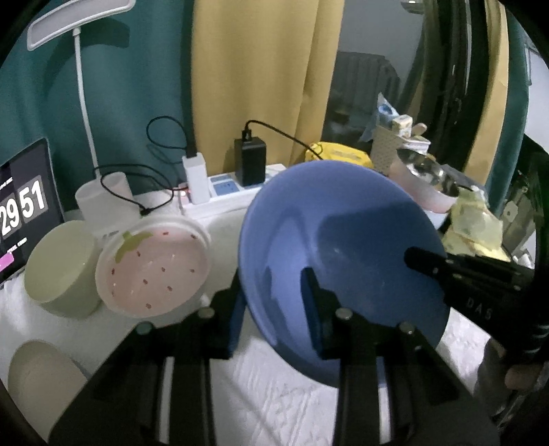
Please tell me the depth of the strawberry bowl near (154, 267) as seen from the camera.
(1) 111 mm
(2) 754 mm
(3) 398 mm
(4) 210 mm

4

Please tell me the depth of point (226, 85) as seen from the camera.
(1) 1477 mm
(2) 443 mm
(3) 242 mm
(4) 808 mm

3

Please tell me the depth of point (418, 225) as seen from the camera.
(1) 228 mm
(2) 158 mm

2

